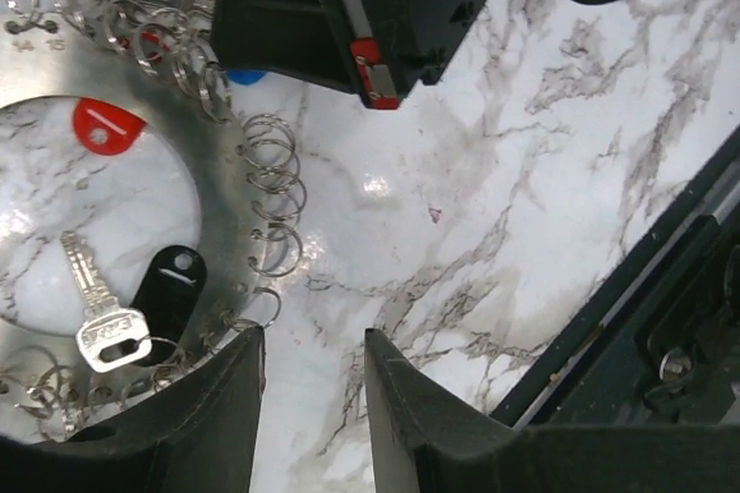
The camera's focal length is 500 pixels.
Input: From the camera's view, which way would the red tag at 105,128 have to be slid to move it away from the gripper, left or right? Format: JSON
Output: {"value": "left"}
Input: Trimming one side off the image so that the silver key at 110,326 stays in, which side goes, the left or right? Format: JSON
Output: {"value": "right"}
Input: If a level laser beam moves upward across the image from its bottom, which of the silver key at 110,326 or the red tag at 105,128 does it cross first? Format: JSON
Output: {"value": "the silver key"}
